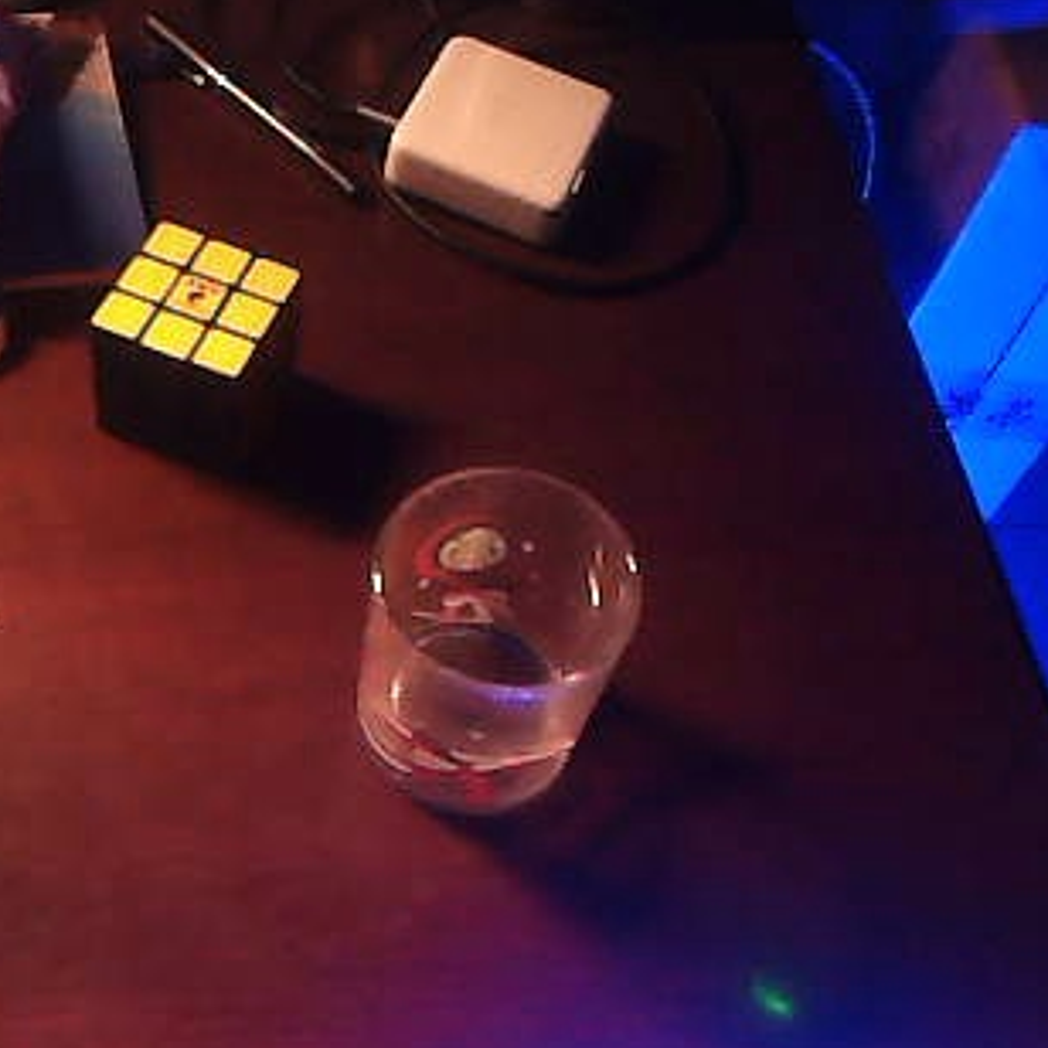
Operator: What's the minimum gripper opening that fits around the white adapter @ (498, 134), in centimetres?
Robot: 7.9 cm.
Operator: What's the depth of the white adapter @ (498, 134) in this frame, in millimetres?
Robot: 647 mm.
